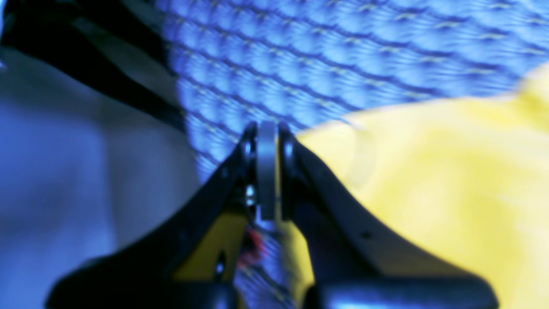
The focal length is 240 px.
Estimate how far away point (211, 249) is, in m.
0.062
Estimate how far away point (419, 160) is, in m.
0.156
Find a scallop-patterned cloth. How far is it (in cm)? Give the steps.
Location: (298, 62)
Endpoints: (178, 90), (509, 90)
Size in pixels = 509 − 178 = 331 px
Real size ≈ 25.8 cm
Distance = focal length × real size ÷ size in pixels = 240 × 25.8 ÷ 331 = 18.7 cm
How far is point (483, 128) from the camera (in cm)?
14.8
